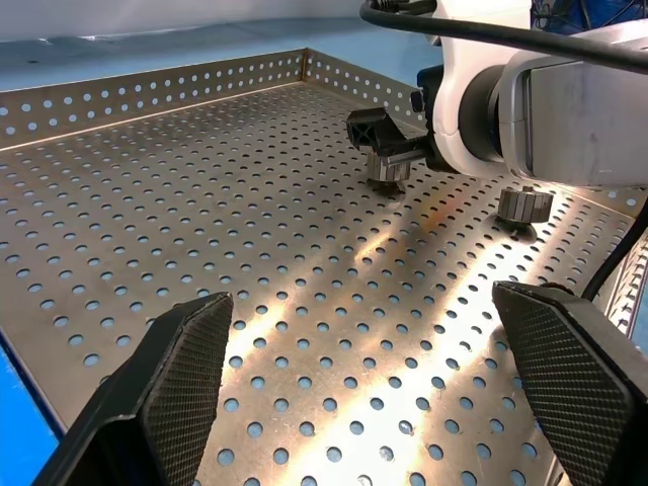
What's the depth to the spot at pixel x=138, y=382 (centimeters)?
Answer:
6.4 centimeters
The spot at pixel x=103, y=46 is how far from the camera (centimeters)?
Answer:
49.6 centimeters
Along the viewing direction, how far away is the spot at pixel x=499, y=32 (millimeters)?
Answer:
140 millimeters
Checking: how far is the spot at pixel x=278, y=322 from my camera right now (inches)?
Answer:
8.3 inches
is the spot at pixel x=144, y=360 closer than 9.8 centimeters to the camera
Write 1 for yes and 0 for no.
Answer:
1
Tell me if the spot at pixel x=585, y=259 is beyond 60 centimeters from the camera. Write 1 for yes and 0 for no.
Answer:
0
